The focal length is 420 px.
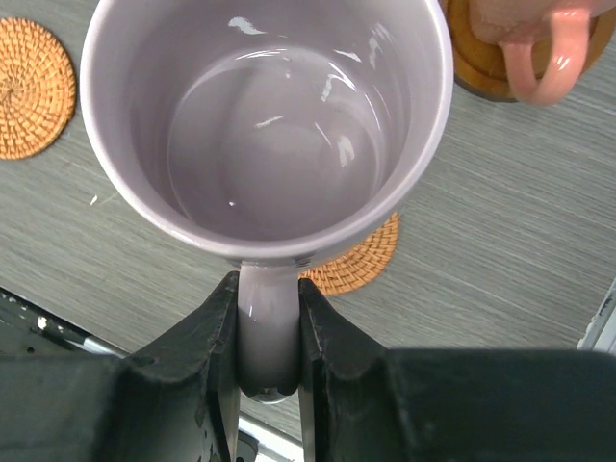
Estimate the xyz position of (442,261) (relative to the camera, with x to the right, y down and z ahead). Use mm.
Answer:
(91, 21, 290)

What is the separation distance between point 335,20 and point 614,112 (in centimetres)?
23.8

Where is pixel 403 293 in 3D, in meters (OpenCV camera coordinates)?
(0.065, 0.043, 0.292)

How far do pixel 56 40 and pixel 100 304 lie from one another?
0.666 feet

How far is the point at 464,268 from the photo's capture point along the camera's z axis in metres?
0.289

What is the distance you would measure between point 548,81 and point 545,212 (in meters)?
0.111

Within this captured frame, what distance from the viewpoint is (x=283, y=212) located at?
0.520 feet

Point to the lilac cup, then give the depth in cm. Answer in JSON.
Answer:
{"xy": [269, 125], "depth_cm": 15.4}

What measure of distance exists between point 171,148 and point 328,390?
0.112 metres

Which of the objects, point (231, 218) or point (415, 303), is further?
point (415, 303)

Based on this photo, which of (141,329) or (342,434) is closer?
(342,434)

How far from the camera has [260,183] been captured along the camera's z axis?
0.157 metres

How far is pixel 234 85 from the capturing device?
0.151m

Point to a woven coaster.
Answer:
[356, 260]

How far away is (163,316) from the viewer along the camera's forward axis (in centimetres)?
30.6

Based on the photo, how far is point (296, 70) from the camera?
0.152 m

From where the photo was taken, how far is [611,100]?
28.0cm

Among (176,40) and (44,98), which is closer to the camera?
(176,40)

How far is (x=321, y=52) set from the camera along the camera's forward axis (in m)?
0.149
